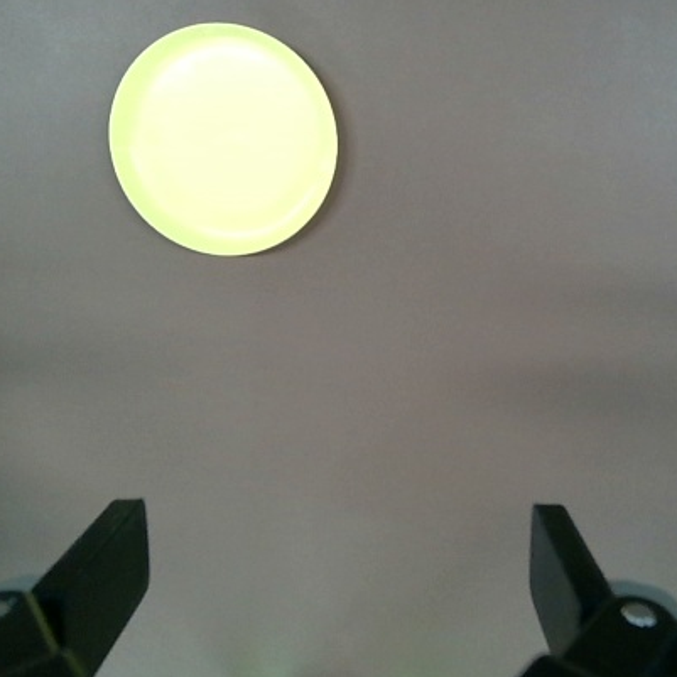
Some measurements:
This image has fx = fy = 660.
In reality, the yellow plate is 186mm wide.
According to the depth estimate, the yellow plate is 540mm from the camera.
